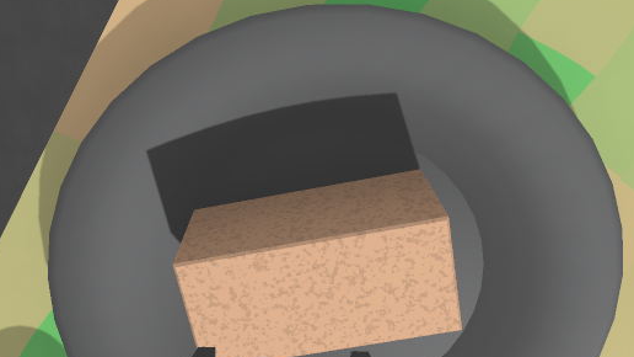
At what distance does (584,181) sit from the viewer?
0.20 m

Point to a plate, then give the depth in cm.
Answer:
(329, 129), 21.1 cm

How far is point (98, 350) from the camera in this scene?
0.732 ft

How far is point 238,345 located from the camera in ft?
0.62

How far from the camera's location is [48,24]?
3.440ft

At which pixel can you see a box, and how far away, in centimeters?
[320, 270], 18.1 centimeters

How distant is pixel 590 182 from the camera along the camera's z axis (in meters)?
0.20

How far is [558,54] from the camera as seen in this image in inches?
8.22

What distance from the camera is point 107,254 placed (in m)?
0.21

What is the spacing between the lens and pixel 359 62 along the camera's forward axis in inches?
7.61

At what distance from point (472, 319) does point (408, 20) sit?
11.9cm

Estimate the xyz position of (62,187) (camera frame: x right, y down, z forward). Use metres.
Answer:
(-0.084, 0.003, 0.198)

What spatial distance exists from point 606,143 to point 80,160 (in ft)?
0.59

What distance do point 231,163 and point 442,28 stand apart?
0.08 meters

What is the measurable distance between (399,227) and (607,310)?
0.312 ft

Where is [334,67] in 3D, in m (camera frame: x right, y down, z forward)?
(0.006, -0.035, 0.194)
